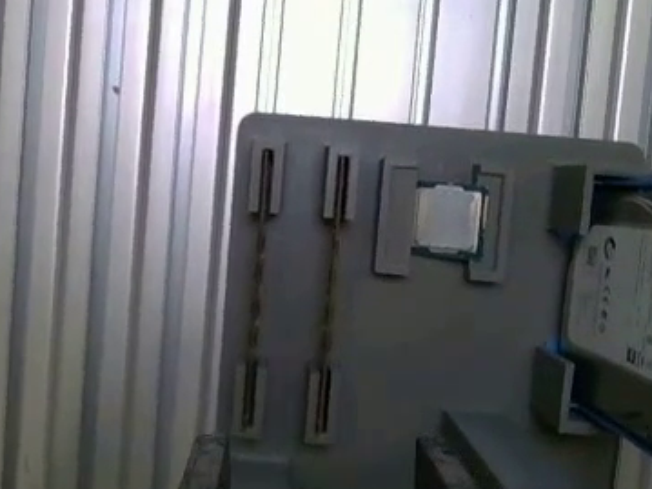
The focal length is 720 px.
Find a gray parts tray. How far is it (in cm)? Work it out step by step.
Pixel: (349, 353)
Endpoints: (226, 304), (558, 326)
Apparent size = √((558 - 226)² + (326 - 304)²) = 333 px
Real size ≈ 17.0 cm
Distance = focal length × real size / apparent size = 720 × 17.0 / 333 = 36.8 cm
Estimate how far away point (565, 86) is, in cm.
36.4
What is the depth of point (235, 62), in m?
0.36
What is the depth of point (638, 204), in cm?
30.0
